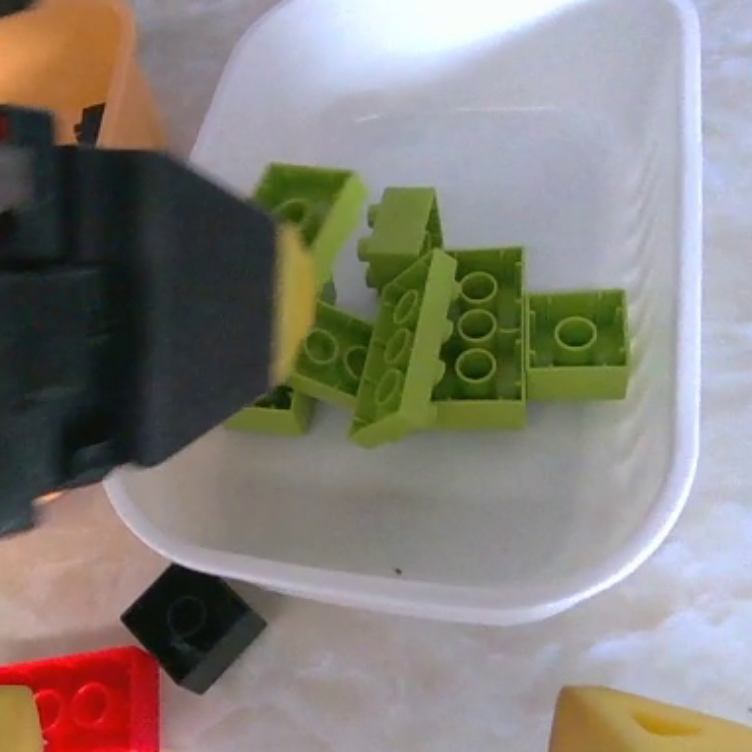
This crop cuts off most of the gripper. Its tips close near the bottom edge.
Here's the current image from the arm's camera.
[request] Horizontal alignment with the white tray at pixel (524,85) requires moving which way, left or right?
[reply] right
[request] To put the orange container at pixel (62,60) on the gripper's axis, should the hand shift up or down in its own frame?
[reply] up
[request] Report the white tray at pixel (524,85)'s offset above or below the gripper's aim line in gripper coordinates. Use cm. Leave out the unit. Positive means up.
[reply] 6.4
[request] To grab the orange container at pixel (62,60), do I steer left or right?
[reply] left
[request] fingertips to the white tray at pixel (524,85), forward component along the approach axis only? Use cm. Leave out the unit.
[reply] 27.6
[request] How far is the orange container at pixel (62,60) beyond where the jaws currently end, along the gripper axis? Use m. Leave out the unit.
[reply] 0.345
